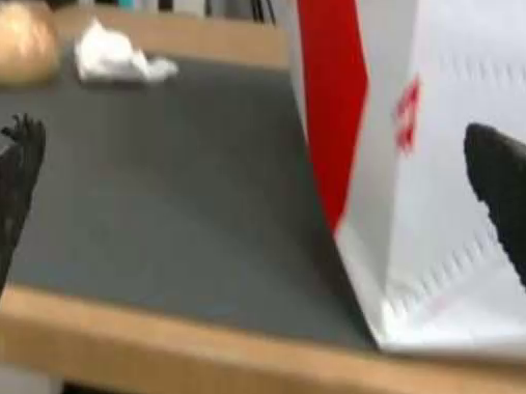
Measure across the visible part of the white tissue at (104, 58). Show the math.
Actual span ≈ 8.1 cm
Edge pixels: (77, 44), (149, 82)
Apparent span = √((149 - 77)² + (82 - 44)²) = 81 px
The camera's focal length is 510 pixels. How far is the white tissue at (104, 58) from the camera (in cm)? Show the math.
Depth = focal length · actual span / apparent span = 510 · 8.1 / 81 = 51.0 cm
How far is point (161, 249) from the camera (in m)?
0.276
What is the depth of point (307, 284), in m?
0.255
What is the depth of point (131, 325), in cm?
22.6
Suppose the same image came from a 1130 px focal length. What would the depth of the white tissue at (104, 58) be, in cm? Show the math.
Depth = focal length · actual span / apparent span = 1130 · 8.1 / 81 = 113.0 cm
